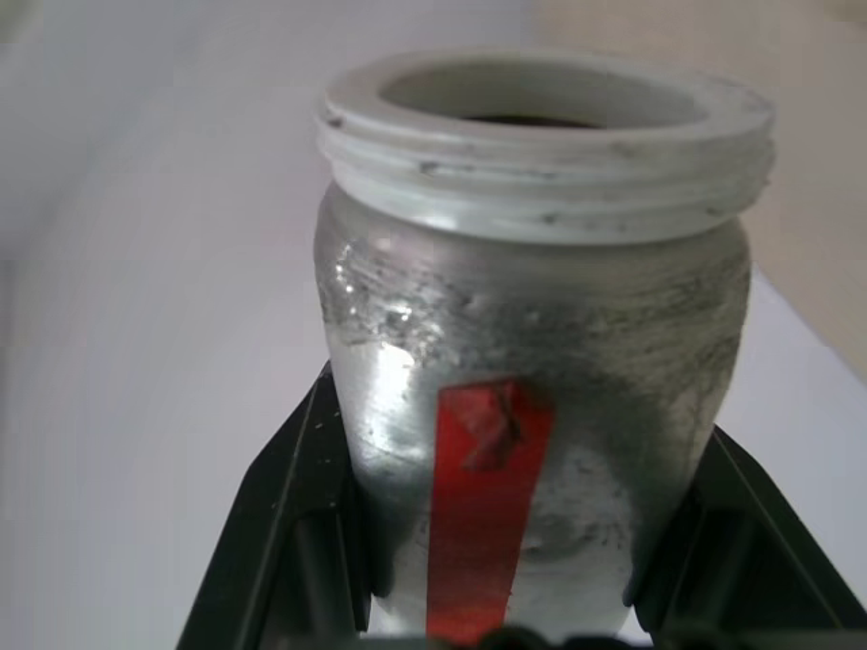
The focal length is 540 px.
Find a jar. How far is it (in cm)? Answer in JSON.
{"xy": [576, 335], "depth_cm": 5.2}
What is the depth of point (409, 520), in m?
0.060
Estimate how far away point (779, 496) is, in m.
0.064
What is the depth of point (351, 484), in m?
0.064
